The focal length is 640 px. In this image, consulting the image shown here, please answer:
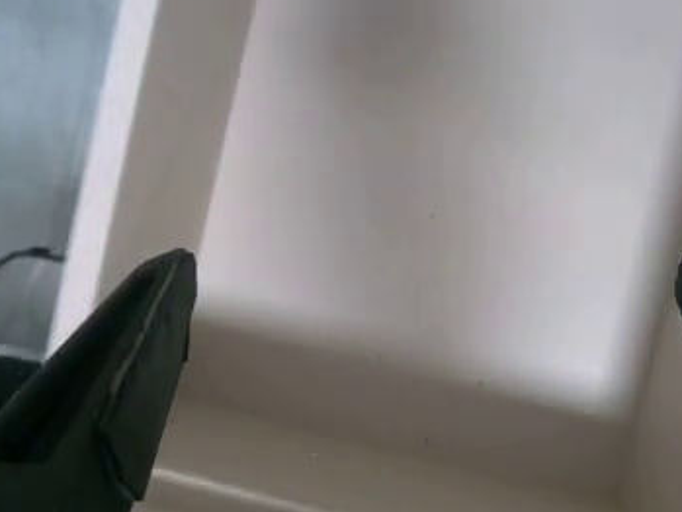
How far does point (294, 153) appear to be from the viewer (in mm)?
437

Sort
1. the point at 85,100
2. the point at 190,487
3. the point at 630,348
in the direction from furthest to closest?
the point at 85,100 > the point at 630,348 > the point at 190,487

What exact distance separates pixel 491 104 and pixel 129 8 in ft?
0.75

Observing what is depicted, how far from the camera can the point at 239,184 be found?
439 millimetres

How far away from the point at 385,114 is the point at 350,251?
9.5 centimetres

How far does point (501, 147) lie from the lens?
1.389ft

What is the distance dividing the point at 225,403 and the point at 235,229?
0.388 ft

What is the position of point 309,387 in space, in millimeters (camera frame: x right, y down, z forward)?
(-20, 90, 435)

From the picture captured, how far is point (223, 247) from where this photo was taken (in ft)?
1.44

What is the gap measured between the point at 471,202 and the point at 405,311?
0.282 feet

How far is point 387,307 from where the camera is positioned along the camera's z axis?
430mm

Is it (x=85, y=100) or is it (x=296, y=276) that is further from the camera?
(x=85, y=100)

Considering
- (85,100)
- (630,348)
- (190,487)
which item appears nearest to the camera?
(190,487)

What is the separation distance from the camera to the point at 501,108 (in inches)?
16.69

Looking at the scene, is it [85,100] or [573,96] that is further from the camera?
[85,100]

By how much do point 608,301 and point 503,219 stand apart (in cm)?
9.0

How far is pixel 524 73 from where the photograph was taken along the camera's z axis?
422 millimetres

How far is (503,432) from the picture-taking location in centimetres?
42.3

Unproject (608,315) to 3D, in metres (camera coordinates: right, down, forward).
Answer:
(0.180, 0.040, 0.413)

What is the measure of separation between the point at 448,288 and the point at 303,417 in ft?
0.43

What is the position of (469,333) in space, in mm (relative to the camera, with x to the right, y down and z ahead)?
(88, 52, 425)

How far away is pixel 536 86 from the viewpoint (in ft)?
1.38
